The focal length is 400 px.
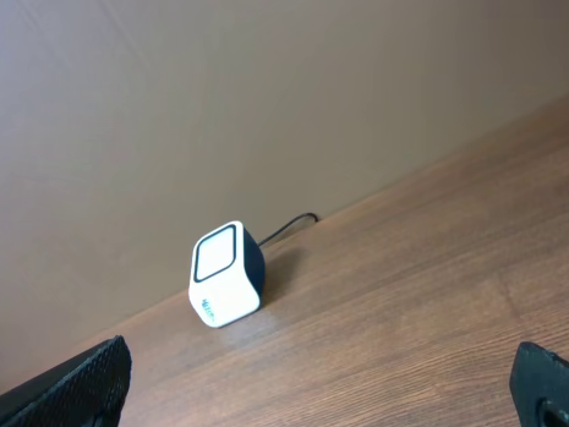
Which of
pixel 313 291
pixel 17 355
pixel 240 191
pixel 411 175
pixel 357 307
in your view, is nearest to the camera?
pixel 357 307

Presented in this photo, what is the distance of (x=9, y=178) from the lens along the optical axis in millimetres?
662

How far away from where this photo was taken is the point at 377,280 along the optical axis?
0.423m

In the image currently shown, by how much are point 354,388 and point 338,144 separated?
0.363 meters

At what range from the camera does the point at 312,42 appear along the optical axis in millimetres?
526

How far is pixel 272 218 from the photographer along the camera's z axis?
2.152 feet

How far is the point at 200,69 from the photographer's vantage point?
557 mm

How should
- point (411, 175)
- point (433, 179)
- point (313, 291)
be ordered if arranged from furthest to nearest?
point (411, 175)
point (433, 179)
point (313, 291)

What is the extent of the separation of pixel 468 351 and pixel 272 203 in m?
0.407

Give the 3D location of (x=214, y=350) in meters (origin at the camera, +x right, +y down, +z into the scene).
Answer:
(-0.085, 0.170, 0.500)

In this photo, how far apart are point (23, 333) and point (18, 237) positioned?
0.228 metres

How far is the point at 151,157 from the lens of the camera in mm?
625

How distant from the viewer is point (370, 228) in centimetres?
52.7

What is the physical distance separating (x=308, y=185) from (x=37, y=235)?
472mm

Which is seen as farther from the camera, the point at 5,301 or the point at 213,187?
the point at 5,301

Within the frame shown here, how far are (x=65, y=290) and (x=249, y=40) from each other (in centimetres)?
56.1

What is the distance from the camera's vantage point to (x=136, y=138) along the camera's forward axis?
61.4cm

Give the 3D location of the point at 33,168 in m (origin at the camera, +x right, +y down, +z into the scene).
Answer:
(-0.388, -0.070, 0.651)

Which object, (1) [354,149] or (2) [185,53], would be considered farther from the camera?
(1) [354,149]

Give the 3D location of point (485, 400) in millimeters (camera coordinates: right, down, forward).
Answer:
(132, 124, 249)

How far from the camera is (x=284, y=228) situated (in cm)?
66.2

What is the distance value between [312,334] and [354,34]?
382 millimetres

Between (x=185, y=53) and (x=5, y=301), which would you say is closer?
(x=185, y=53)
